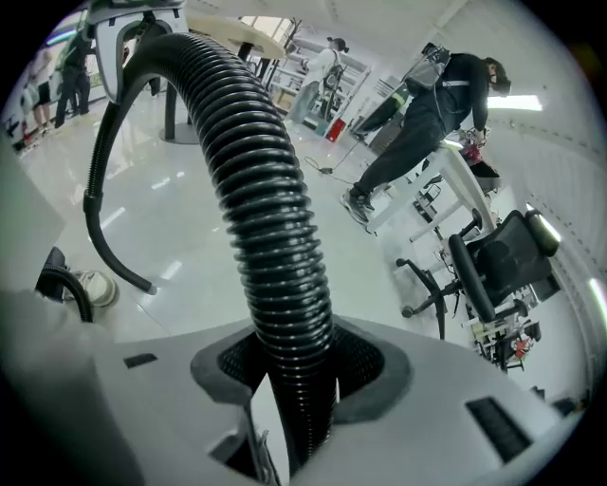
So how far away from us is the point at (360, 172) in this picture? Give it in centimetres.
Roughly 206.0 cm from the viewpoint.
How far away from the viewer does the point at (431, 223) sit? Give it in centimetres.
Its depth is about 124.2 cm.
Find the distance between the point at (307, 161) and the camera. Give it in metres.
1.273 m from the camera.
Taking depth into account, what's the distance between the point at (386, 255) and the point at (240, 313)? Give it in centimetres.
That's roughly 97.6 cm.
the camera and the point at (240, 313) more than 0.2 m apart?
Yes.
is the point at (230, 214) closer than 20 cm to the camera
Yes.
